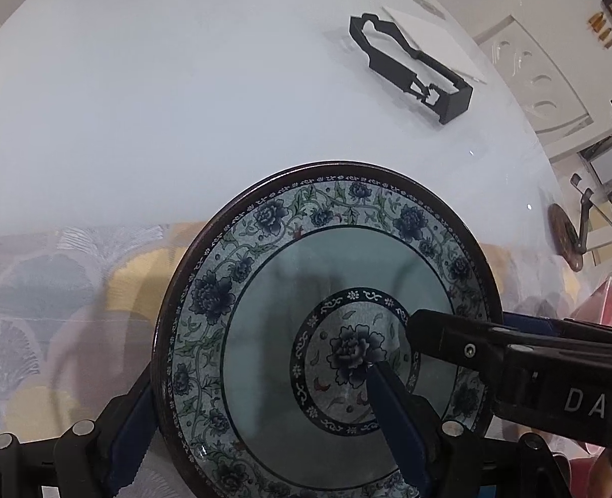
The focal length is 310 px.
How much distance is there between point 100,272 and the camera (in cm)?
11.9

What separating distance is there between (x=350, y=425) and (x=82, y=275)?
0.444 feet

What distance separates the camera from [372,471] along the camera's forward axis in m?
0.10

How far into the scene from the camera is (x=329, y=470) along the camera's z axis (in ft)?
0.32

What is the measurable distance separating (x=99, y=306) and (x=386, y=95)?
0.852 feet

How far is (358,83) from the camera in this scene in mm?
233

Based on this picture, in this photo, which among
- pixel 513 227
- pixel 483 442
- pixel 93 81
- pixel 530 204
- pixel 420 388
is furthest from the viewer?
pixel 530 204

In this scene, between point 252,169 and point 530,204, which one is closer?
point 252,169

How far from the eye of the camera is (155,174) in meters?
0.14

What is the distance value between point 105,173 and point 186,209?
0.05 m

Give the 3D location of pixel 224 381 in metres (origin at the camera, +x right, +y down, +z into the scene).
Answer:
(-0.028, 0.047, 0.100)

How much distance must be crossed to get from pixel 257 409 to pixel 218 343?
0.03 meters

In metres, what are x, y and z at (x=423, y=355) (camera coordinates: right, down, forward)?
(0.053, 0.045, 0.125)

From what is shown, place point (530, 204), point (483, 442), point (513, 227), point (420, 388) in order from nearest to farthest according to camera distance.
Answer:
point (483, 442)
point (420, 388)
point (513, 227)
point (530, 204)

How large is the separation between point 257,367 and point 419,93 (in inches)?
10.43

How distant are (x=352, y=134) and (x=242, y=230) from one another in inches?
5.23

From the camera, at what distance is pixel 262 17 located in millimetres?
229

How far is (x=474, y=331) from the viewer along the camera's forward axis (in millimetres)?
104

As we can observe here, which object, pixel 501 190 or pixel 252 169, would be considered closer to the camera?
pixel 252 169

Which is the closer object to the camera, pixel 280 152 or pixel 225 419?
pixel 225 419

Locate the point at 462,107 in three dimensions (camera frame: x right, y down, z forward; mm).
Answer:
(170, -153, 278)

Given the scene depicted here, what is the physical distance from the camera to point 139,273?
4.91 inches

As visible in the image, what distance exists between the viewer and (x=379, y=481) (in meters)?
0.10
